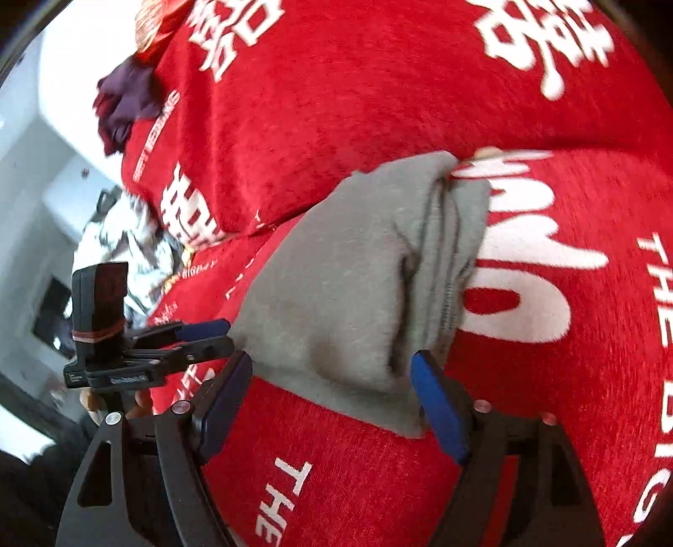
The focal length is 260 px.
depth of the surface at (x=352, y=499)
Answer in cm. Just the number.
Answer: 12.3
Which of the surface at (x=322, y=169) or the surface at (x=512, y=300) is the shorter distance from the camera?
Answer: surface at (x=512, y=300)
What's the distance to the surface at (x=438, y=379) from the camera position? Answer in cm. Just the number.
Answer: 8.9
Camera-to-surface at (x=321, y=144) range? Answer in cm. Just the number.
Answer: 31.8
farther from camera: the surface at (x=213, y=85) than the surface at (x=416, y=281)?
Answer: Yep
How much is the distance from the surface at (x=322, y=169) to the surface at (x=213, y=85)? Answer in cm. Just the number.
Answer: 28.7
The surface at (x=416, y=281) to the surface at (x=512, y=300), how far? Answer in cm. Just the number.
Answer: 6.8
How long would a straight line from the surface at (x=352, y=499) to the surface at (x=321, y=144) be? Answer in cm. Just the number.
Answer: 38.4
